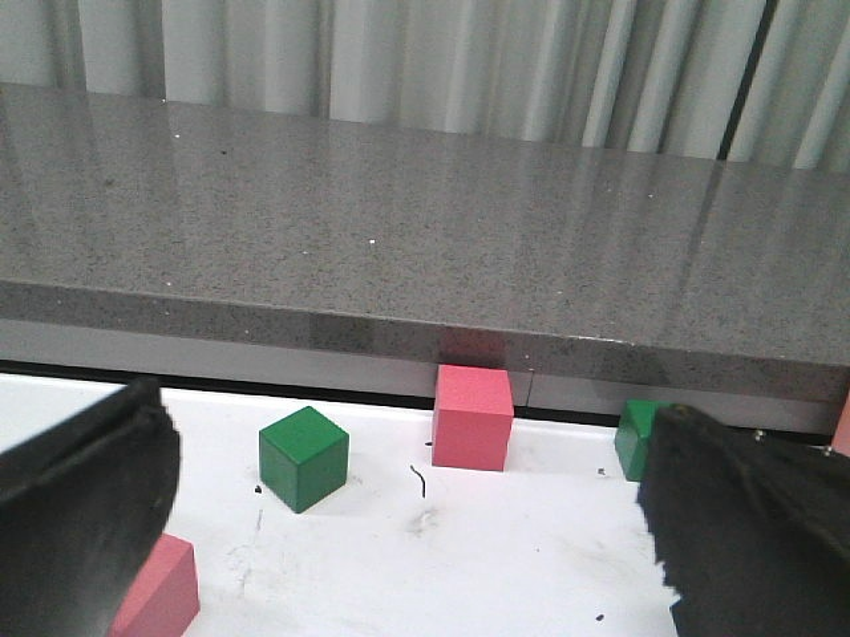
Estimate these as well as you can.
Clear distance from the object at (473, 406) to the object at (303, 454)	2.7 inches
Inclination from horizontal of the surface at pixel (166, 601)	90 degrees
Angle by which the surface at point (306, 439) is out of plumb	89 degrees
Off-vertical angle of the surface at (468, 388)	90 degrees
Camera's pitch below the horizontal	31 degrees
